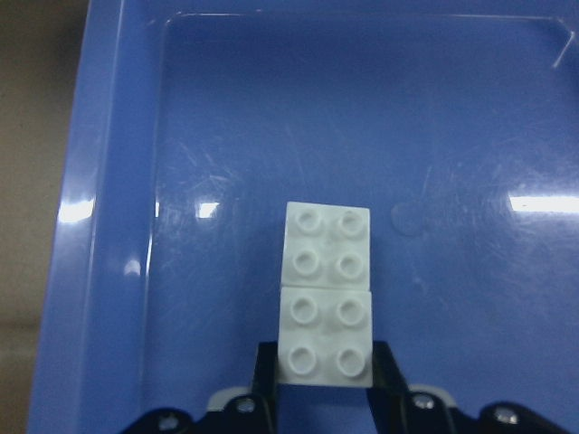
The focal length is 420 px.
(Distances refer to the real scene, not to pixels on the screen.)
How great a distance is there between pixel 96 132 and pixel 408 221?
13.0cm

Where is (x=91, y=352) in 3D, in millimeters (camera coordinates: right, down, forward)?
(-65, 44, 134)

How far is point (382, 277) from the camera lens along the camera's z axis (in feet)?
0.56

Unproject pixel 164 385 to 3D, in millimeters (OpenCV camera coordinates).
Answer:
(-47, 62, 151)

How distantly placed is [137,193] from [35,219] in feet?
0.14

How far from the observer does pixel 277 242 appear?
0.17m

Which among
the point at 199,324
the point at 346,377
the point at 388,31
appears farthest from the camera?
the point at 388,31

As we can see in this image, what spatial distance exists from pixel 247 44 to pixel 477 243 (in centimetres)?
14.4

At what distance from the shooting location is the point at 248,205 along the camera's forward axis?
178 millimetres

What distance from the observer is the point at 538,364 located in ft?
0.53

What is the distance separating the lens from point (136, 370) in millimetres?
151

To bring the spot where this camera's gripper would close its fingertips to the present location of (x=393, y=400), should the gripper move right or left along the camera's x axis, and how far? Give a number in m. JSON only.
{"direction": "right", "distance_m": 0.018}

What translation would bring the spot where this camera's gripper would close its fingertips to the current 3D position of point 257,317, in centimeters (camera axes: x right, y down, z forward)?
(-2.5, -2.0, 0.2)

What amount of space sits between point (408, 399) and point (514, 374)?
70 mm

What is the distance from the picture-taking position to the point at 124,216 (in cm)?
16.0

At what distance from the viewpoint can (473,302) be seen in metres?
0.17

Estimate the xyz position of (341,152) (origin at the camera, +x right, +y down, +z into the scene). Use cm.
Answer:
(2.1, -2.8, 19.0)

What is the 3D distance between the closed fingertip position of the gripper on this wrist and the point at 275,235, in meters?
0.06

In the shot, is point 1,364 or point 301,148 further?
point 301,148

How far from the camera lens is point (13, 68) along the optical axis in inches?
7.71

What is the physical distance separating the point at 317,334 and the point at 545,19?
8.43 inches

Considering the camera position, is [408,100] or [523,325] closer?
[523,325]

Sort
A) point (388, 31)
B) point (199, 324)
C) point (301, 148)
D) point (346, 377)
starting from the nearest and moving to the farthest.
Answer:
point (346, 377) < point (199, 324) < point (301, 148) < point (388, 31)

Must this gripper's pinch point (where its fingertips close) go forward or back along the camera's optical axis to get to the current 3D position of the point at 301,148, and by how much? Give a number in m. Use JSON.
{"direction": "forward", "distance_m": 0.030}

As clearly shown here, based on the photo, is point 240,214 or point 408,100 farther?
point 408,100

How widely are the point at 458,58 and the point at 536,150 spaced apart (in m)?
0.06

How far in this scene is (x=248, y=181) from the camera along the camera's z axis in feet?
0.60
